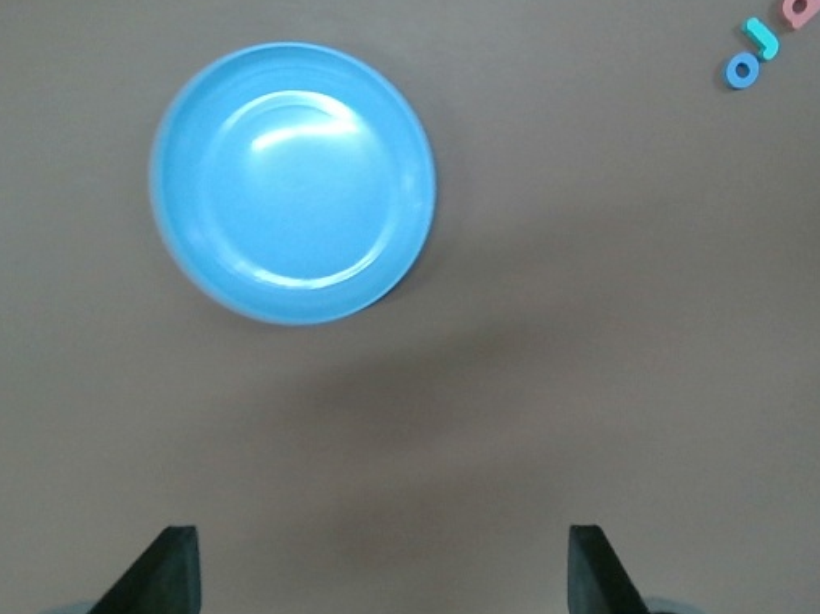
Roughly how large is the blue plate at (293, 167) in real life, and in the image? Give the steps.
Actual size ≈ 19.9 cm
Edge pixels: (151, 184), (434, 184)
Apparent size = 434 - 151 = 283 px
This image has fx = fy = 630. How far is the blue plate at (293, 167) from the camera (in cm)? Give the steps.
Distance = focal length × actual size / apparent size = 630 × 19.9 / 283 = 44.3 cm
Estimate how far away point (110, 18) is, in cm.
43.3
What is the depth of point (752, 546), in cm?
55.4
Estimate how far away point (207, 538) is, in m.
0.520
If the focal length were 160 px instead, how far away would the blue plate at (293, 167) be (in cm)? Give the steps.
Distance = focal length × actual size / apparent size = 160 × 19.9 / 283 = 11.3 cm
